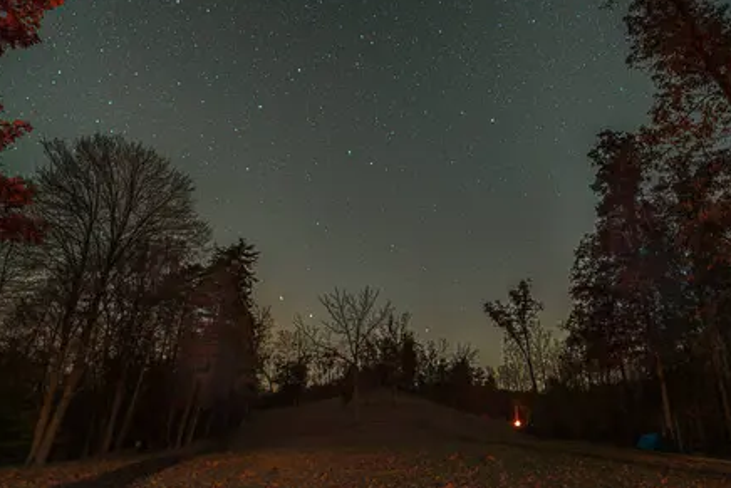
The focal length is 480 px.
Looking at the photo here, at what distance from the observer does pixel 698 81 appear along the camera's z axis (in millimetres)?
12626

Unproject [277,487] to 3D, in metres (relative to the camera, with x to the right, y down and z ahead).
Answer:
(-1.90, 5.28, 10.26)

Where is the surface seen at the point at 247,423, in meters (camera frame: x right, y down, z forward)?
(-10.13, 15.49, 41.00)

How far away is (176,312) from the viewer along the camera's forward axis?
89.0 ft

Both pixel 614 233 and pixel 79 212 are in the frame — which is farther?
pixel 614 233

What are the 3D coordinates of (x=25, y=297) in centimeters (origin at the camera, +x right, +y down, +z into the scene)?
(-1367, 220, 1964)

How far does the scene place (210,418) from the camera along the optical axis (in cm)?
3698

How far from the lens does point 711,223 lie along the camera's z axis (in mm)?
11446

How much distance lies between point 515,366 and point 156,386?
187ft

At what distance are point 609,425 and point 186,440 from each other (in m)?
27.5

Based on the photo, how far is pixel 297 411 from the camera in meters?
44.2

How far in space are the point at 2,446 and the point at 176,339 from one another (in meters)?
9.70

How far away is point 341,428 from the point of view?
33.5 meters

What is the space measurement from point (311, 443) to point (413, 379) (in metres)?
33.6

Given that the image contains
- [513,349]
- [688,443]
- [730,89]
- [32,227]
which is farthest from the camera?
[513,349]

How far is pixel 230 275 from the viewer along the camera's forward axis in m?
35.8

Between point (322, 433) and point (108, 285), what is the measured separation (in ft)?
61.7

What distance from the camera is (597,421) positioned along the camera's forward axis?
27.0 metres

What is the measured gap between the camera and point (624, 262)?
2675 centimetres

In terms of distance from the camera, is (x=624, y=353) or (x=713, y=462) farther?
(x=624, y=353)

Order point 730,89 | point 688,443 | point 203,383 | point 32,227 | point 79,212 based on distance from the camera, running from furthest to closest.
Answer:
point 203,383 → point 688,443 → point 79,212 → point 730,89 → point 32,227

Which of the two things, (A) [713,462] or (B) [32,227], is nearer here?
(B) [32,227]

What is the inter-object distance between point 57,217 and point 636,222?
1117 inches
